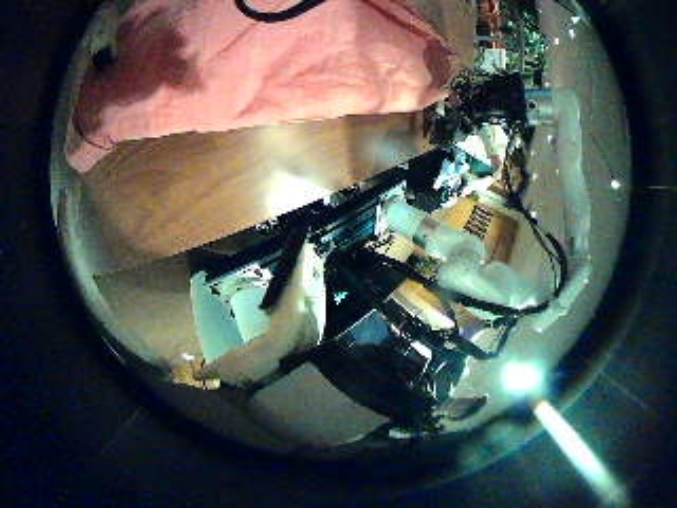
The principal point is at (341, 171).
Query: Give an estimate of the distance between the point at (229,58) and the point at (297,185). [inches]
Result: 6.3 inches.
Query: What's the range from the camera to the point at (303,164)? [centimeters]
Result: 20.2 centimeters.
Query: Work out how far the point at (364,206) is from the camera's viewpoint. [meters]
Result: 0.419 meters.
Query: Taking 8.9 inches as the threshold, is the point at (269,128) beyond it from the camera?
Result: No.
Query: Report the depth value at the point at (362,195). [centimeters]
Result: 44.2 centimeters.
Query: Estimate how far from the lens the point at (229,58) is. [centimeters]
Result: 8.8 centimeters.
